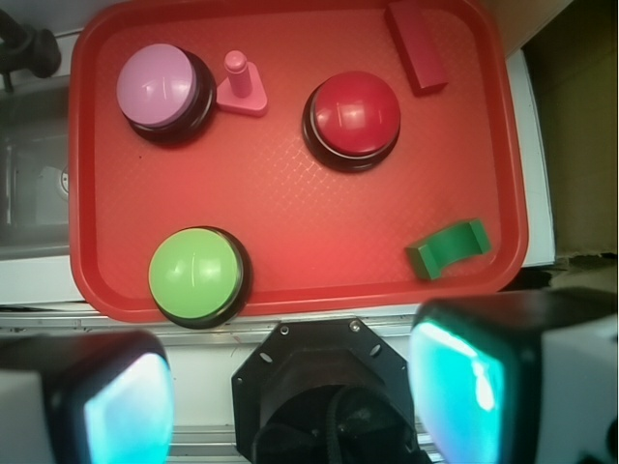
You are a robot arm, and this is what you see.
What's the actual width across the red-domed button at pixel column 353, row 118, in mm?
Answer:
Approximately 75 mm.
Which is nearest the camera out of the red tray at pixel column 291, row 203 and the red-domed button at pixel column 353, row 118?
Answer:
The nearer one is the red-domed button.
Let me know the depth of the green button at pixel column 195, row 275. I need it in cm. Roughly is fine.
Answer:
That's 23 cm.
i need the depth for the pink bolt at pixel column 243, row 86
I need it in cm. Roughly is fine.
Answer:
The depth is 27 cm.
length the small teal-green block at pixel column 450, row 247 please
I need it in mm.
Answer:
68 mm or so.
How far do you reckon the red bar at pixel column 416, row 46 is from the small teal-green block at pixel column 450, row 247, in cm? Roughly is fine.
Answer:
Roughly 19 cm in a straight line.
